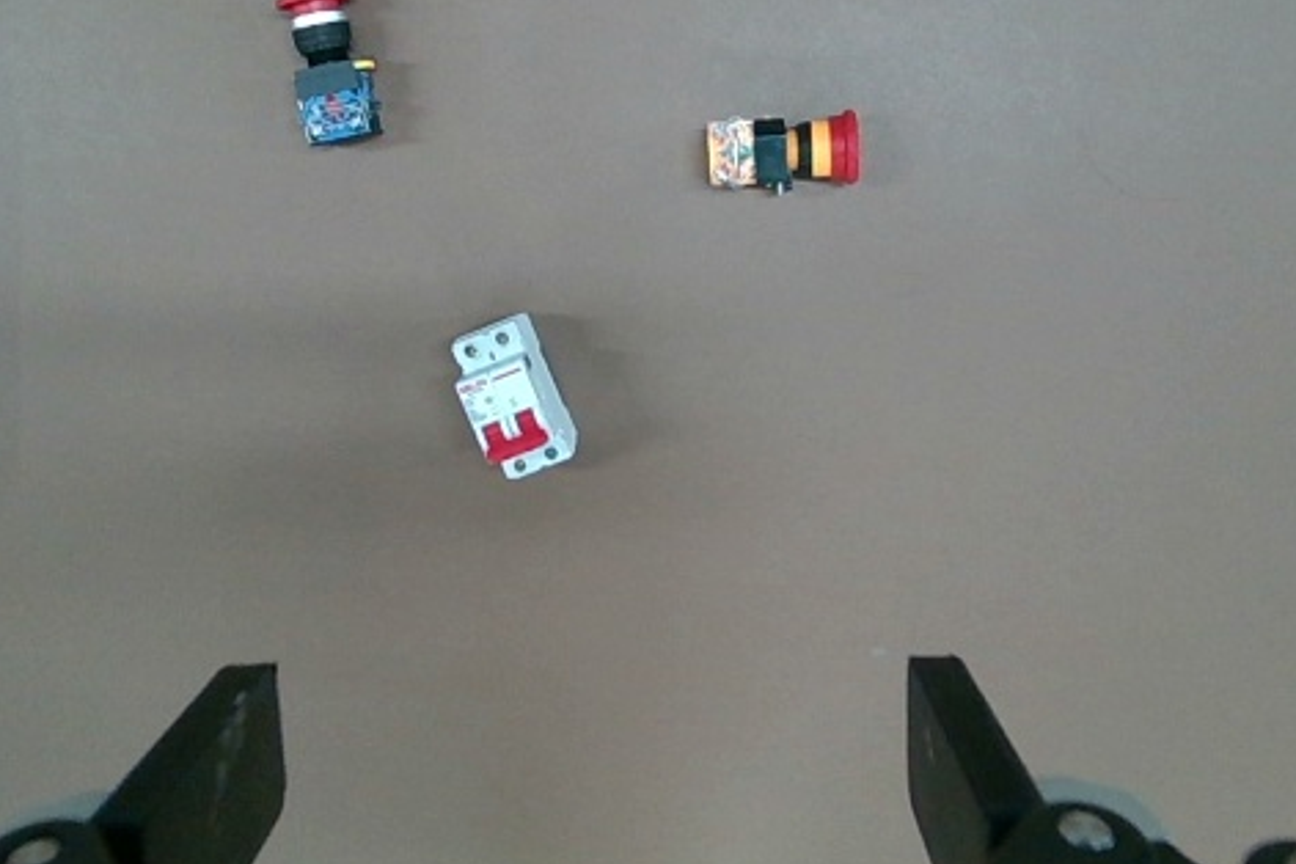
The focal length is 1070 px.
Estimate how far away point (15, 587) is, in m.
0.61
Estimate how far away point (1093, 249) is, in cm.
56.6
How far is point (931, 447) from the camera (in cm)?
58.1
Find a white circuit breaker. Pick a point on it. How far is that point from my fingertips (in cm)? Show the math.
Where the fingertips would meet: pixel (593, 678), depth ≈ 16.4 cm
White circuit breaker: pixel (521, 416), depth ≈ 51.9 cm
Ahead = object depth - fingertip depth = 51.9 - 16.4 = 35.5 cm
Right of the fingertips ≈ -5.8 cm
Down from the fingertips ≈ 0.2 cm
Total distance = √(ahead² + right² + down²) = √(35.5² + (-5.8)² + 0.2²) = 36.0 cm
